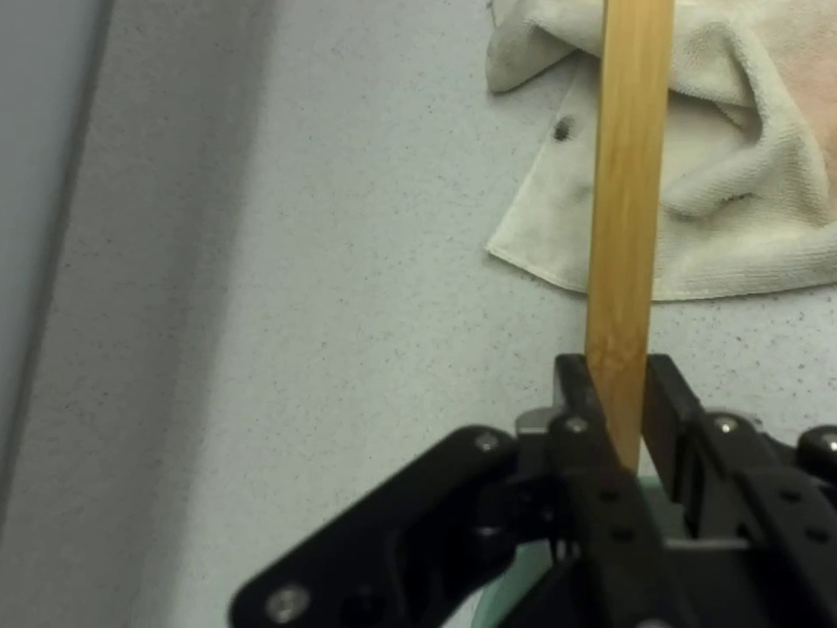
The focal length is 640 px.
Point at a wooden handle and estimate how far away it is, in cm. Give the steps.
Location: (639, 155)
Edges: (592, 232), (655, 236)
Size in the image = √((655 − 592)² + (236 − 232)²) = 63 px
True size ≈ 1.5 cm
Depth = focal length × true size / size in the image = 640 × 1.5 / 63 = 15.2 cm
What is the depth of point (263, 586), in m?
0.086
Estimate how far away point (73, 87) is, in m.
0.428
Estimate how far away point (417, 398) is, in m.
0.381
